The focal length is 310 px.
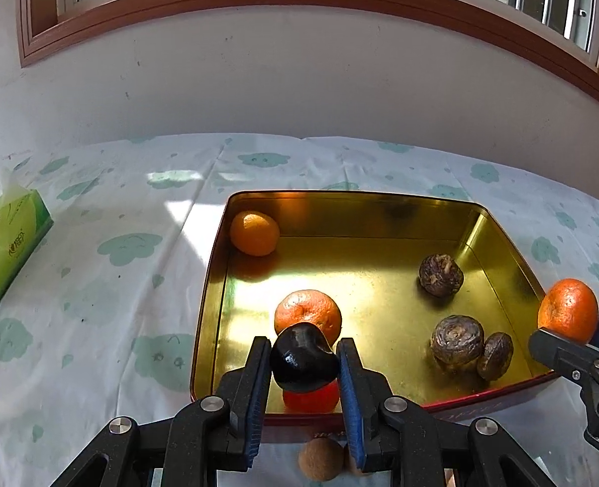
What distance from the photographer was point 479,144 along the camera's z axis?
555mm

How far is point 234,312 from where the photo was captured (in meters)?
0.21

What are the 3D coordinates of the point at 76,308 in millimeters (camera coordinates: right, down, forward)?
(-187, 51, 202)

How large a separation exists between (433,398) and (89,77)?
0.79 meters

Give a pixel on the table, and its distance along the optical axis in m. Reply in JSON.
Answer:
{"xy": [76, 327], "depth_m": 0.189}

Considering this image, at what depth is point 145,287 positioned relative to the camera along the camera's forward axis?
0.23 meters

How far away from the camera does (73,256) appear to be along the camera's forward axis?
0.810 feet

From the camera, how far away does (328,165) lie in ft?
1.27

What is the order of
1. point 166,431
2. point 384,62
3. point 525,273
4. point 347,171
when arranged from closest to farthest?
point 166,431, point 525,273, point 347,171, point 384,62

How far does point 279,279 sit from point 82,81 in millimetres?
663

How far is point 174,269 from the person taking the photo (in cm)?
24.3

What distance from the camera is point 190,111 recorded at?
1.809 ft

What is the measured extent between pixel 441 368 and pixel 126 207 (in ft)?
1.14

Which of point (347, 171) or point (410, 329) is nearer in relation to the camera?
point (410, 329)

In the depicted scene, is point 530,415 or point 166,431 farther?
point 530,415

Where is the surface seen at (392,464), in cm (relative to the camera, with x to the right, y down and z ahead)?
(2.3, 5.3, 5.8)

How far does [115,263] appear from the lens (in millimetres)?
243

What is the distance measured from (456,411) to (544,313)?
2.83 inches

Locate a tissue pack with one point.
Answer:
[0,247]
